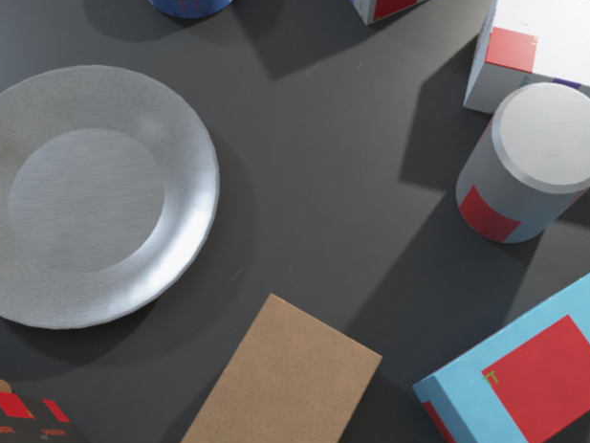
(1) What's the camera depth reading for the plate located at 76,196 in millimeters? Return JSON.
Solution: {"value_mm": 501}
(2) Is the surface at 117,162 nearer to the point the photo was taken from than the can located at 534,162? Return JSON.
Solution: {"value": false}
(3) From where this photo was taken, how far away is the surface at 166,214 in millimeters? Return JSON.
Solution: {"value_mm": 494}
